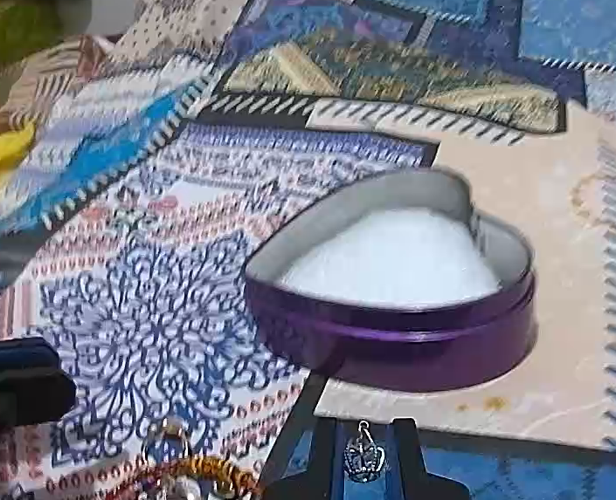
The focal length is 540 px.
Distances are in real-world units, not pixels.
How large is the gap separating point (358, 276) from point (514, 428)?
79 millimetres

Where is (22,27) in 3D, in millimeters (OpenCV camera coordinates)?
(-930, -737, 1471)

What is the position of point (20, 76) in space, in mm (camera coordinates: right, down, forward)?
(-668, -414, 1082)

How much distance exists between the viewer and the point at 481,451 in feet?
0.474

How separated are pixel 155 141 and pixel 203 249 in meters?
0.125

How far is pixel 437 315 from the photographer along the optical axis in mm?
154

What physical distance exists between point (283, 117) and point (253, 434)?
228mm

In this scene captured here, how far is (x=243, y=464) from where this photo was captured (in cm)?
16.3

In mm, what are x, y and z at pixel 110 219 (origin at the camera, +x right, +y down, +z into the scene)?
(-108, -18, 282)

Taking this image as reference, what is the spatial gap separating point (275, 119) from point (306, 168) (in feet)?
0.195

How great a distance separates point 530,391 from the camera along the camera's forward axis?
0.515ft

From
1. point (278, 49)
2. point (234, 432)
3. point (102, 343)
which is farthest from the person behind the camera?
point (278, 49)

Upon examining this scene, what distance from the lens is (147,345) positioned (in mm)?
217

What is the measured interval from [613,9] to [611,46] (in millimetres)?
78

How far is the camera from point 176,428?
0.179m

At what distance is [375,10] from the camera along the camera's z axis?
66.4cm

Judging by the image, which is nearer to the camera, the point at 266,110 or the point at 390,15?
the point at 266,110

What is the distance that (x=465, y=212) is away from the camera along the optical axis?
0.208 m

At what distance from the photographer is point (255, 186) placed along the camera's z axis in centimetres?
30.2

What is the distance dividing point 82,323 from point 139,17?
592 mm

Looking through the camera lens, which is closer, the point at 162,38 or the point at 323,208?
the point at 323,208

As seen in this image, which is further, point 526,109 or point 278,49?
point 278,49

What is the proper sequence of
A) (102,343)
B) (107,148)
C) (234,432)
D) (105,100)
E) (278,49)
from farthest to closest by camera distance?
(105,100)
(278,49)
(107,148)
(102,343)
(234,432)
